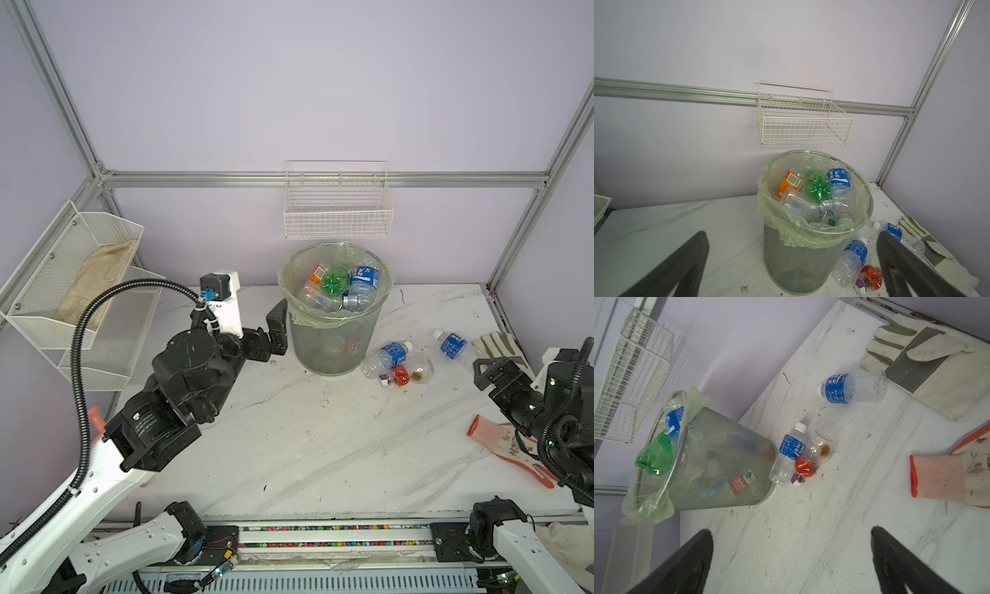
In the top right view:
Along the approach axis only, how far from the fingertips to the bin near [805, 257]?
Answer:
0.16 metres
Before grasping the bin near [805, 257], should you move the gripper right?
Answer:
yes
